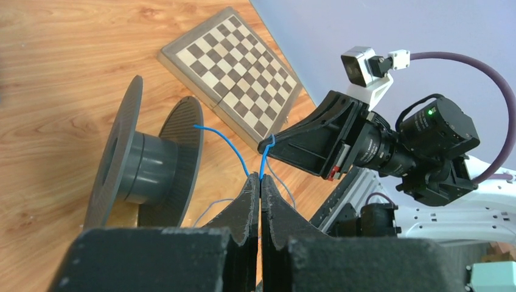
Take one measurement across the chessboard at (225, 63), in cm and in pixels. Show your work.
Real size ≈ 28.8 cm
Endpoints: (191, 29), (284, 122)
Size in the image = √((284 - 191)² + (122 - 29)²) = 132 px
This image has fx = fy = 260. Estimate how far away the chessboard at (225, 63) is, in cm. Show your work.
Distance from the camera = focal length × real size / size in the image = 260 × 28.8 / 132 = 56.7 cm
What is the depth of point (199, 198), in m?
0.448
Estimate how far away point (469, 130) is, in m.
0.294
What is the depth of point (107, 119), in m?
0.402
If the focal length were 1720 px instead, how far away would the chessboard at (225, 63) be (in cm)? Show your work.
Distance from the camera = focal length × real size / size in the image = 1720 × 28.8 / 132 = 375.3 cm
